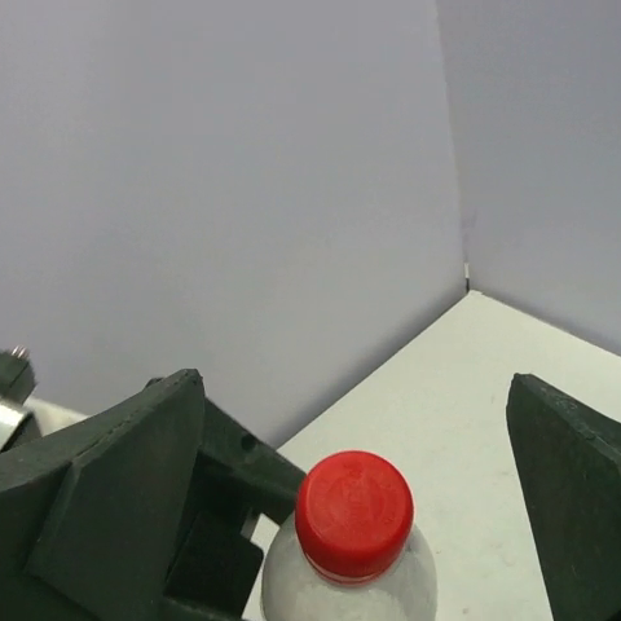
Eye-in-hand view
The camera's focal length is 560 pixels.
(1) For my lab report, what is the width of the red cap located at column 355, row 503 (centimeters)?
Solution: 3.2
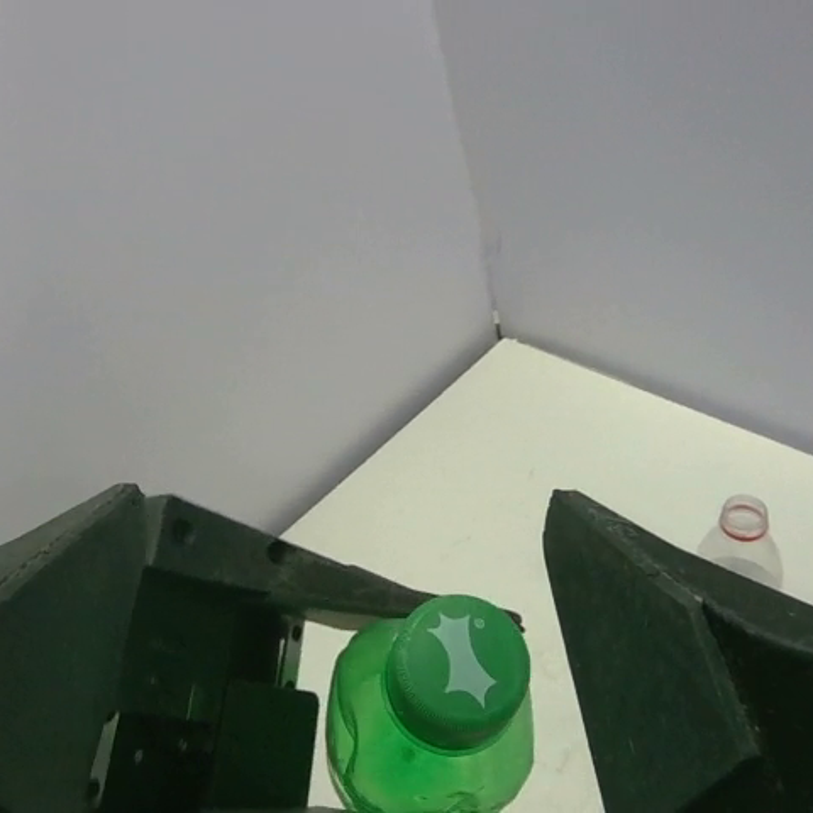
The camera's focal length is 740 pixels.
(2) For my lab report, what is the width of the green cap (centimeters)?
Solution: 2.9
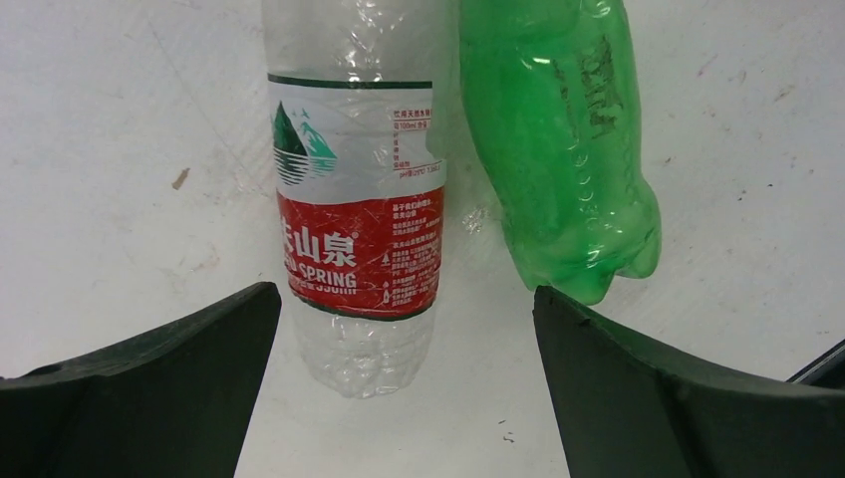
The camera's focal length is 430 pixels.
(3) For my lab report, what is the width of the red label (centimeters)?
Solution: 5.9
